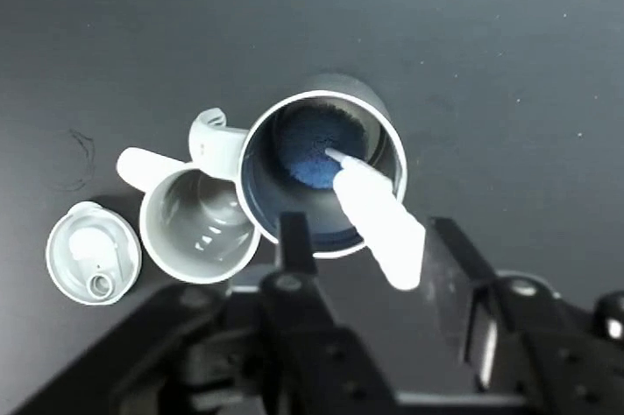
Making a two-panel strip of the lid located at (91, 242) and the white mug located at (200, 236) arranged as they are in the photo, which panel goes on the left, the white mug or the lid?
the lid
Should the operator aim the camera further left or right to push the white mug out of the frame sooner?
right
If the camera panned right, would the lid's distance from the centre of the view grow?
yes
